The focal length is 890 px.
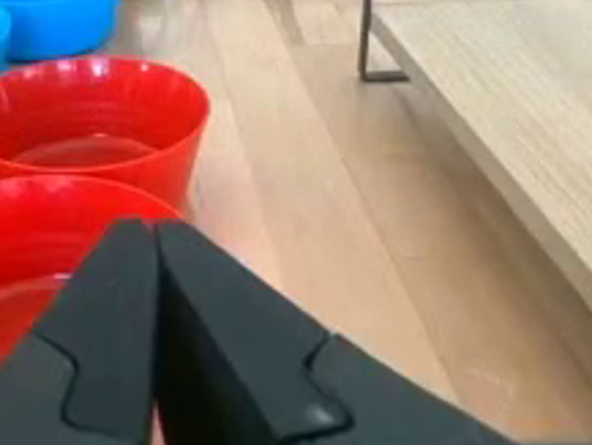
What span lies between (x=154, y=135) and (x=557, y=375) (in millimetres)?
201

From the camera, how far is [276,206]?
40.8 centimetres

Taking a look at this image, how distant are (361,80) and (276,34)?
8.6 cm

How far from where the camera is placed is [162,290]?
0.085m

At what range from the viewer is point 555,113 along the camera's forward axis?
0.396 m

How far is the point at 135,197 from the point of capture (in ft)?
1.121

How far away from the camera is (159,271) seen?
0.088m

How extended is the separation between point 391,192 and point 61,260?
0.156m

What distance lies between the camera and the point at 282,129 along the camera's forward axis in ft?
1.525

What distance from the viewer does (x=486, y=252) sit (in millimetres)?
389

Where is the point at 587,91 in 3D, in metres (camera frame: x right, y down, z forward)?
(0.121, -0.058, 0.416)

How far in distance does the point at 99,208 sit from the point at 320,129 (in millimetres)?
158

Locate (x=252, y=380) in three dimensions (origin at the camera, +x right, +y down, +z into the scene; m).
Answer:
(-0.004, 0.012, 0.070)

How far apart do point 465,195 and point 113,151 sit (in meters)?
0.163

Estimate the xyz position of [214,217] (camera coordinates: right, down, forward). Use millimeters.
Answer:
(-38, -3, 397)

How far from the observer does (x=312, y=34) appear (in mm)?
575

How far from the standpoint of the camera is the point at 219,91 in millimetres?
499
